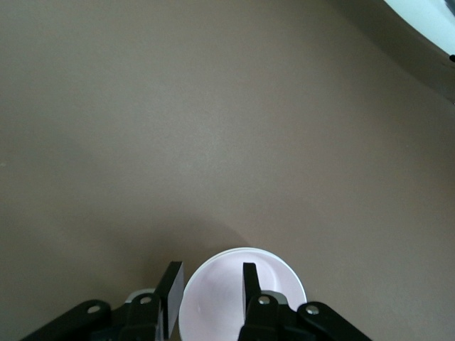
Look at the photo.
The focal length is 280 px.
[INFO] jaw tips to the white bowl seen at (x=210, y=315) forward along the gripper's axis: 9.8 centimeters
[INFO] the white bowl offset from gripper (L/R): 0.8 centimeters left
